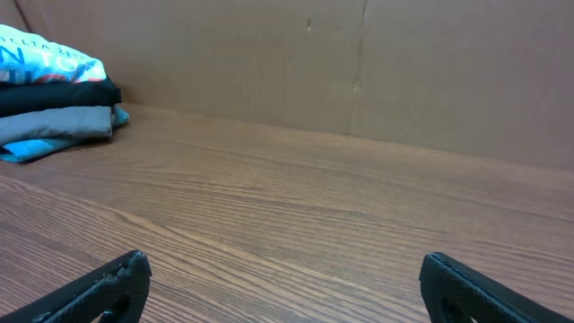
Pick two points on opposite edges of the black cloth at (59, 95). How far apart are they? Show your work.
Actual span: about 4.8 cm
Edge pixels: (58, 83), (60, 107)
Span in pixels = sqrt((60 - 58)^2 + (107 - 83)^2) = 24 px
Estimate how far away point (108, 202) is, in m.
0.42
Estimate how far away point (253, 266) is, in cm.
32.0
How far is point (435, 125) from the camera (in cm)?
55.4
